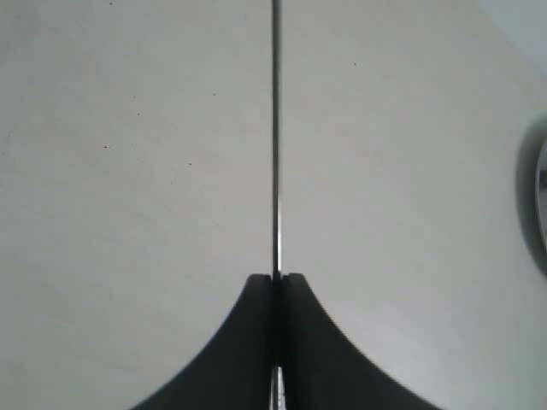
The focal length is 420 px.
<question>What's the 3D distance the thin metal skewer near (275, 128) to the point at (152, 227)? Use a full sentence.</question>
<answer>Going straight from the thin metal skewer near (275, 128) to the point at (152, 227) covers 10.8 cm.</answer>
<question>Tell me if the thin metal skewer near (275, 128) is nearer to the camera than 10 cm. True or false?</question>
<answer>False.</answer>
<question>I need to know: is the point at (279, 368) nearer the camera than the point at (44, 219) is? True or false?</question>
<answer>True.</answer>
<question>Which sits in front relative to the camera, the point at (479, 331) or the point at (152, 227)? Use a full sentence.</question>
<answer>Weighing the point at (479, 331) against the point at (152, 227) for camera distance, the nearer is the point at (152, 227).</answer>
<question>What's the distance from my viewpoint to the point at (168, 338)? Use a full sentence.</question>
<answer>The point at (168, 338) is at a depth of 24.2 cm.</answer>
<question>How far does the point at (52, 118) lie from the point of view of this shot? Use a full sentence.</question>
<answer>The distance from the camera to the point at (52, 118) is 22.3 cm.</answer>
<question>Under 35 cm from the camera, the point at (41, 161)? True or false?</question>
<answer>True.</answer>
